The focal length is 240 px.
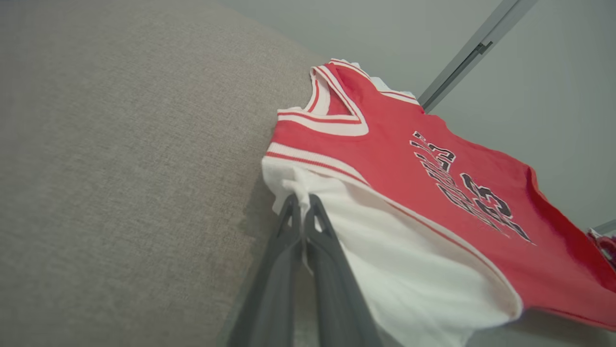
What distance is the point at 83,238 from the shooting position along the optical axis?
0.359 feet

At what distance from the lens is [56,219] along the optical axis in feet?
0.357

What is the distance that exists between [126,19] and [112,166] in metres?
0.197

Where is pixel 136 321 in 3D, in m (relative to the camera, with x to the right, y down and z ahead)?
(-0.077, 0.062, 0.102)

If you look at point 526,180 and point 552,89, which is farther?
point 552,89

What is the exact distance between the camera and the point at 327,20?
1.981ft

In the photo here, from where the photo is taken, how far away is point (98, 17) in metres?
0.213

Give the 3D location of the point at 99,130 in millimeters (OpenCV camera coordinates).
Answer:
(-131, -34, 143)

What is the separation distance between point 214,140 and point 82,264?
10.3 cm

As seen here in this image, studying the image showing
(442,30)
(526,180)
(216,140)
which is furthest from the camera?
(442,30)

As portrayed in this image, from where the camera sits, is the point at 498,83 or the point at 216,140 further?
the point at 498,83

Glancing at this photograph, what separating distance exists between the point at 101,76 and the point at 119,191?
0.344 ft

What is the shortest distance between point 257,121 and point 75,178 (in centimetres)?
12.5

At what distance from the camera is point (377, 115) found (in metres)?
0.279

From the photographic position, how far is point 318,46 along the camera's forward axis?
650mm

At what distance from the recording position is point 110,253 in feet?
0.364

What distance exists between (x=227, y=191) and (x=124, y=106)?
9.6 centimetres

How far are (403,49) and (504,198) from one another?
0.501 m

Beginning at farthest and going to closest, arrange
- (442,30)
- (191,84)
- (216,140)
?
(442,30) → (191,84) → (216,140)

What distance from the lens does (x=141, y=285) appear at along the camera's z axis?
0.110 metres

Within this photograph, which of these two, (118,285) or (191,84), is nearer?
(118,285)

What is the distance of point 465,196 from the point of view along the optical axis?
257 mm

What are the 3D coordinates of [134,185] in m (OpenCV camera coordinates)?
(-0.100, 0.001, 0.133)
